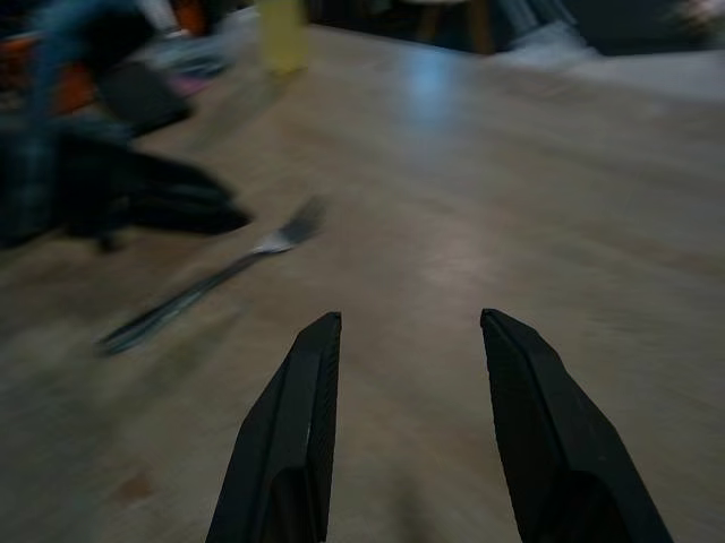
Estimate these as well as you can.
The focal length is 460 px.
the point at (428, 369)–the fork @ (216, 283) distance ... 0.143 meters
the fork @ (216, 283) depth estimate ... 0.287 meters
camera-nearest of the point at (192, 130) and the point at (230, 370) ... The point at (230, 370)
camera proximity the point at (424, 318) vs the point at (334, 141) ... The point at (424, 318)
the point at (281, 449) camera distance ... 0.068 meters
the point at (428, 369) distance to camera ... 0.230 meters
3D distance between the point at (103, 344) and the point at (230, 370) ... 0.082 meters
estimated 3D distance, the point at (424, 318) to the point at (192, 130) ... 0.308 meters
